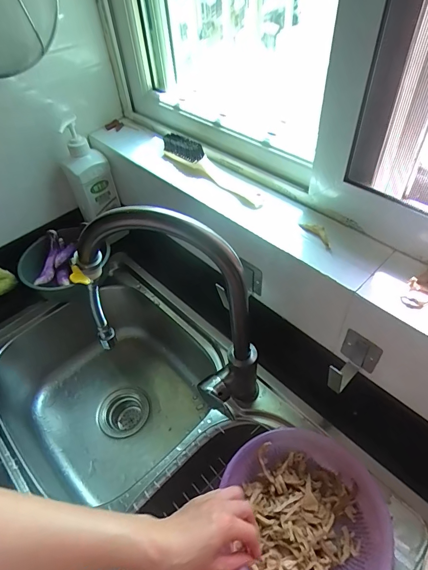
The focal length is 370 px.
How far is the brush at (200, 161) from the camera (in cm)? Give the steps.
Opposite edges: (162, 138), (261, 200)
Actual size across the line of sight: about 19.0 cm
Size in the image = sqrt((261 - 162)^2 + (200 - 138)^2) = 117 px
Distance = focal length * actual size / size in the image = 370 * 19.0 / 117 = 60.1 cm
